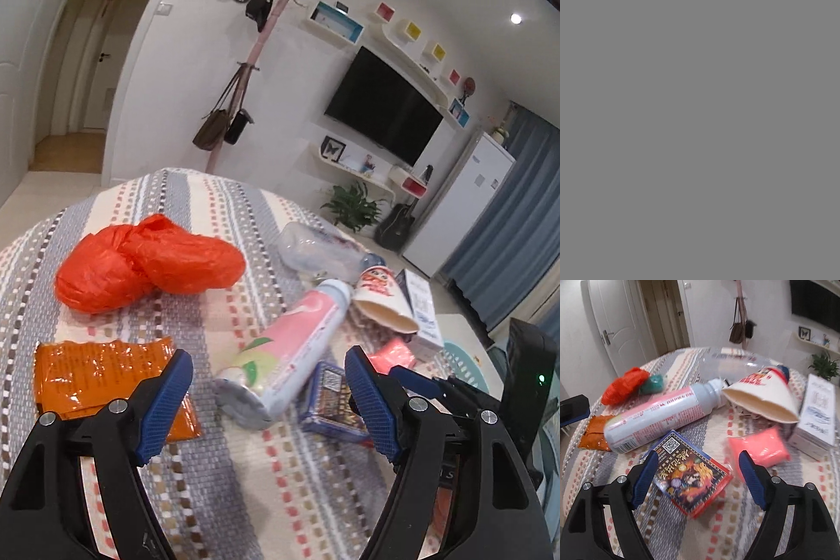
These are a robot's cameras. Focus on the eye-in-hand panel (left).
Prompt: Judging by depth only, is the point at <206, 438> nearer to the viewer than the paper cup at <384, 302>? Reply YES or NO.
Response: YES

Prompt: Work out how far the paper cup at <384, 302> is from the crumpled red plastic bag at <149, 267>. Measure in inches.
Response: About 8.7 in, straight-line.

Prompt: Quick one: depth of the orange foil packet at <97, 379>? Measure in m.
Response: Looks like 0.129 m.

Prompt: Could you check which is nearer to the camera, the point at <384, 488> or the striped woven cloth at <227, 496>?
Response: The striped woven cloth at <227, 496> sits closer.

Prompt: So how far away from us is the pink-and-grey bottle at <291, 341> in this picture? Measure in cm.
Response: It's roughly 17.2 cm from the lens.

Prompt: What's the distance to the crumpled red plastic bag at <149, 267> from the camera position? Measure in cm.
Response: 16.3 cm from the camera.

